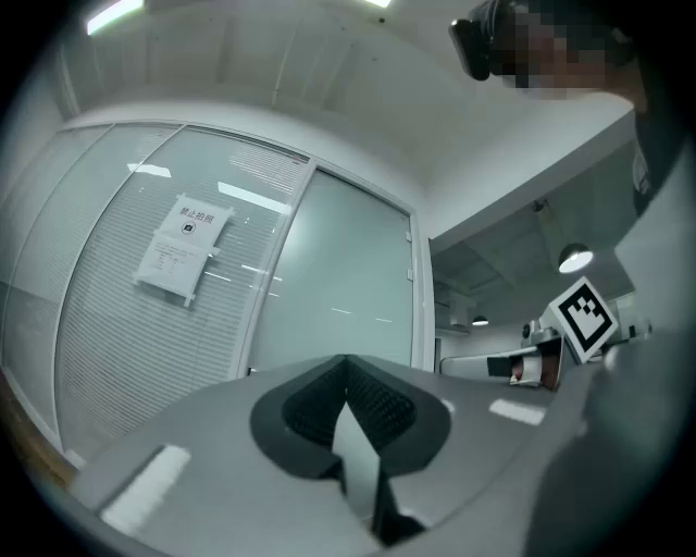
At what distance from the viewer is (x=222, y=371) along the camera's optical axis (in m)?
0.403

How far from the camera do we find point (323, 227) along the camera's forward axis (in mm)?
754

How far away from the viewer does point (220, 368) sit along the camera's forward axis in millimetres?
404

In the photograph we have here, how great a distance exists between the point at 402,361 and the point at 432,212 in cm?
106.4

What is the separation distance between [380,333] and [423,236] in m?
0.690

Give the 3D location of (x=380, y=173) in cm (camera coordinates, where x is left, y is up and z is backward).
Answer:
(-22.1, 72.7, -104.4)

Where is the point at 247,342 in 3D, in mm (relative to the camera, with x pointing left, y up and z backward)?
(335, -219, -470)

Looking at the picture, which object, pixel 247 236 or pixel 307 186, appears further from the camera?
pixel 307 186

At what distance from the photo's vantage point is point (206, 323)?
1.396 ft

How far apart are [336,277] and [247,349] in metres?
0.437

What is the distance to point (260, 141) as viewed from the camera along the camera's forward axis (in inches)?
28.41

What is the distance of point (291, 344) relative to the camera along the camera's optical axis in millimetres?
547

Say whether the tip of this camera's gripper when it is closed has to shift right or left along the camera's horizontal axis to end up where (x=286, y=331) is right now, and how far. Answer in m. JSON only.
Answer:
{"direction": "left", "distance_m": 0.232}

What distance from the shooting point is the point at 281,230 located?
0.639 meters

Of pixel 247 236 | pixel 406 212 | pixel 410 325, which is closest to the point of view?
pixel 247 236

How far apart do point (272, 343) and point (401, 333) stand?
56.9 cm

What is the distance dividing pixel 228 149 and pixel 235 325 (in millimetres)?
896

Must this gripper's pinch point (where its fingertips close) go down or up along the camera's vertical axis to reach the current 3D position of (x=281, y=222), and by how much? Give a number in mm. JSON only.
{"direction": "up", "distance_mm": 280}

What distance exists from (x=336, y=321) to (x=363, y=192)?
0.788 m

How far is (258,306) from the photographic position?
523 millimetres

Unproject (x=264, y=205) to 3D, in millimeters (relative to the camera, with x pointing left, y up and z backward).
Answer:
(366, 309, -638)

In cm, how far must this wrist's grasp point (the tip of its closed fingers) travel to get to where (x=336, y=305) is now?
56.0

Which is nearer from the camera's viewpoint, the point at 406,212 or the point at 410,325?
the point at 410,325

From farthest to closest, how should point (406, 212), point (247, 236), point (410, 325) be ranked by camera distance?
point (406, 212), point (410, 325), point (247, 236)

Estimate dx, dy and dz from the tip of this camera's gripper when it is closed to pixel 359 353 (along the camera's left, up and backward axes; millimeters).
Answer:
(-35, -262, -522)

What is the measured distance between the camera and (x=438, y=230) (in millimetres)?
1031

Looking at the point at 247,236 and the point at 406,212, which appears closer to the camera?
the point at 247,236
